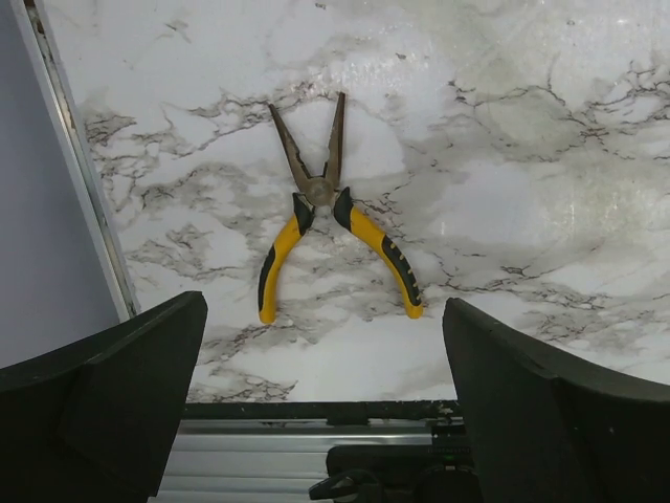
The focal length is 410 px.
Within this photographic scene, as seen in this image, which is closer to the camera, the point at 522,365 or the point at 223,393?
the point at 522,365

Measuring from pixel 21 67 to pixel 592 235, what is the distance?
15.95 inches

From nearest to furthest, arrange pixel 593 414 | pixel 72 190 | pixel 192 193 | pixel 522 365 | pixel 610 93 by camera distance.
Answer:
pixel 593 414, pixel 522 365, pixel 610 93, pixel 192 193, pixel 72 190

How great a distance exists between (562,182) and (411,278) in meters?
0.11

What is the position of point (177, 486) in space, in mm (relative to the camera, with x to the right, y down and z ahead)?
(-151, 217, 382)

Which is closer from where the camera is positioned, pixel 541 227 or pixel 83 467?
pixel 83 467

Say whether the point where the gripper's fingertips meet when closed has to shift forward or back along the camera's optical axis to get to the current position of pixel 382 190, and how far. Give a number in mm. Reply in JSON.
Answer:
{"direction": "forward", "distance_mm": 113}

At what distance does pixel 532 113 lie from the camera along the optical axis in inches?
9.23

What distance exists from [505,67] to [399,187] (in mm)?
89

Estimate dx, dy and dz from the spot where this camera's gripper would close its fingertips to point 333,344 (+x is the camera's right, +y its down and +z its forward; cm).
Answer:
(0.3, 4.7, 15.7)

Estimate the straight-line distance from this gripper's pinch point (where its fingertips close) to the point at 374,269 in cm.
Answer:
13.6

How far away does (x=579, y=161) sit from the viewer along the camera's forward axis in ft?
0.78

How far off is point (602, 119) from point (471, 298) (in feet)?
0.43

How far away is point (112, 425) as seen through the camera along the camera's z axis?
0.292 feet

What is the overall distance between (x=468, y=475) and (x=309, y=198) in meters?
0.24

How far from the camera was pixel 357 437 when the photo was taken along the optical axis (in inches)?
13.03

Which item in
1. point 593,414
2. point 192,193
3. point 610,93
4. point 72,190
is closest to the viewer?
point 593,414

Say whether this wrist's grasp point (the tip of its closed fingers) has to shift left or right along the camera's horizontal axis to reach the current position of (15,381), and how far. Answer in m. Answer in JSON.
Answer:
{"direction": "left", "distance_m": 0.048}

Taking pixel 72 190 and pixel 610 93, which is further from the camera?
pixel 72 190

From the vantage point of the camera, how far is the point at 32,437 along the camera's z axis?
0.216 feet

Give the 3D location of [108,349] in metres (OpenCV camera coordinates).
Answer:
(-0.051, 0.021, 0.091)

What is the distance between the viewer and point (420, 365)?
300 mm

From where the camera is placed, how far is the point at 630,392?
0.218 ft

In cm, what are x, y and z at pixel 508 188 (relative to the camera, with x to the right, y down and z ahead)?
(10.4, -4.2, 25.0)

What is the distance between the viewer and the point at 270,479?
361 mm

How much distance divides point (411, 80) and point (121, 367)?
0.21m

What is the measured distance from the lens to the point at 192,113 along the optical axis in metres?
0.27
